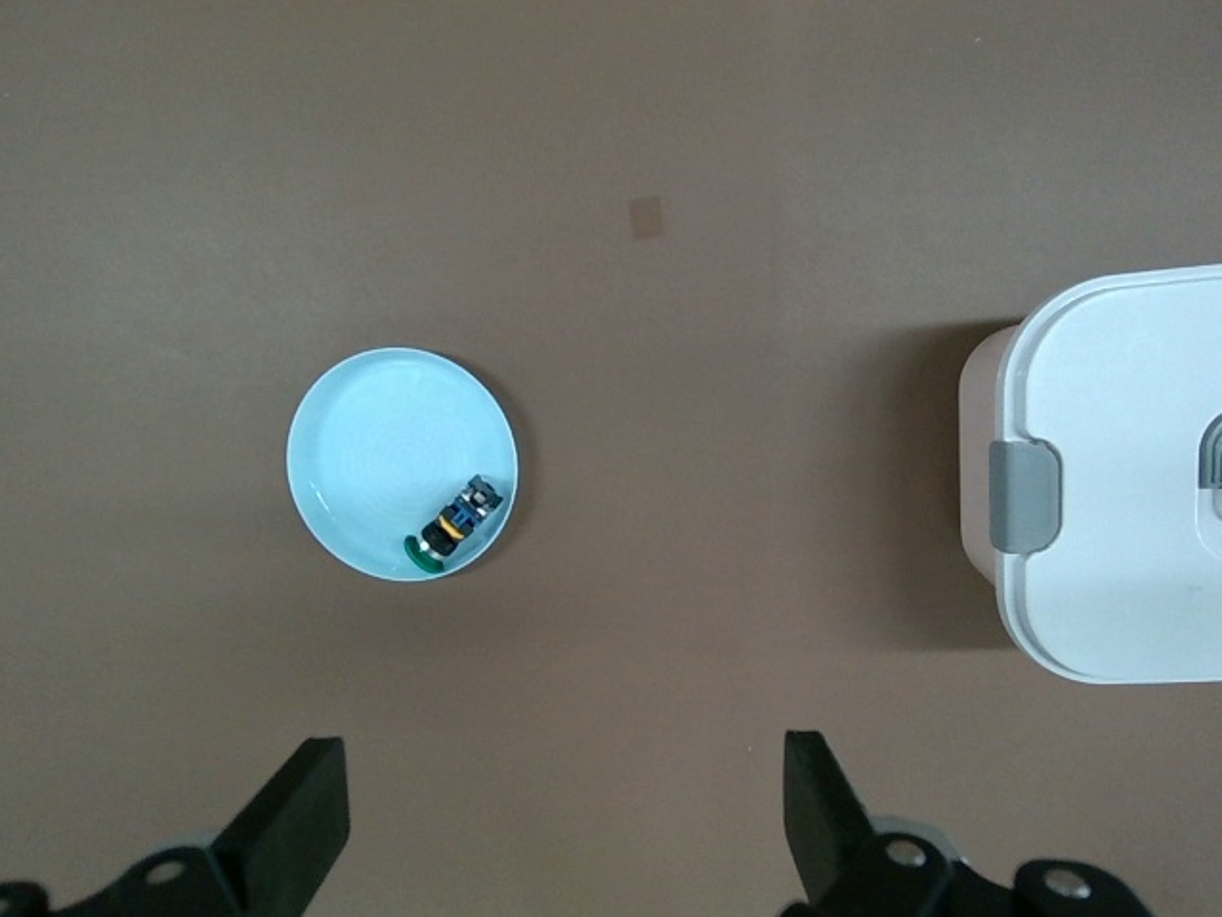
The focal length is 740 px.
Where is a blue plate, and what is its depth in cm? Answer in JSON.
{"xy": [361, 457], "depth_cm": 59.8}
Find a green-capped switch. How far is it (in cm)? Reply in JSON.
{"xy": [453, 528], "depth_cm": 56.2}
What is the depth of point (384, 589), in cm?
61.5
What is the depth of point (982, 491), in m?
0.45
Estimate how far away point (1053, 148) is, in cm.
53.1
